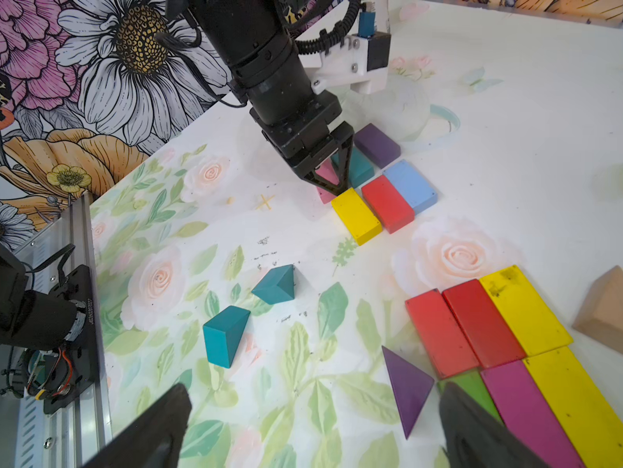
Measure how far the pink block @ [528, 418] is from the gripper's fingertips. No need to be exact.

Roughly 16 centimeters

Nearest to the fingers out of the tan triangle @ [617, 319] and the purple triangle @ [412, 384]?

The purple triangle

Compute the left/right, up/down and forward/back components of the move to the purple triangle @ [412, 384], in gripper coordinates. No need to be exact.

Right: 7 centimeters, then down: 8 centimeters, then forward: 6 centimeters

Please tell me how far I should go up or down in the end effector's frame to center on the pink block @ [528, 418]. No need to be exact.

Down: 8 centimeters

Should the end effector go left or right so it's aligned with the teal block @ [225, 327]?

Left

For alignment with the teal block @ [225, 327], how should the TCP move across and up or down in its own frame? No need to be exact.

Left: 9 centimeters, then down: 10 centimeters

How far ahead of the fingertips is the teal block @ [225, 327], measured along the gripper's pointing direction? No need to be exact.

Roughly 14 centimeters

